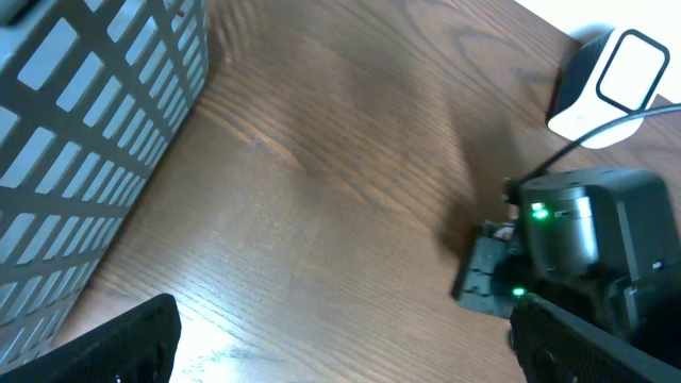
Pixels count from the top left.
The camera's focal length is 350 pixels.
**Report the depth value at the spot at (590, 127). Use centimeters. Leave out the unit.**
42.2

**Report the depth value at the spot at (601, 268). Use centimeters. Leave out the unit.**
18.6

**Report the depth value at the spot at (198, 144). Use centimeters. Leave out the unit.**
35.7

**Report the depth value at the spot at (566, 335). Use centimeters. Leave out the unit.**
7.1

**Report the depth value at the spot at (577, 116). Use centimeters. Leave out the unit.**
41.6

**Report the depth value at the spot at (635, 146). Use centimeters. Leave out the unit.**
48.2

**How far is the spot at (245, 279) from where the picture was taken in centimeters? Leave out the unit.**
34.8

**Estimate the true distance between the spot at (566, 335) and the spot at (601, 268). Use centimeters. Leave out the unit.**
15.0

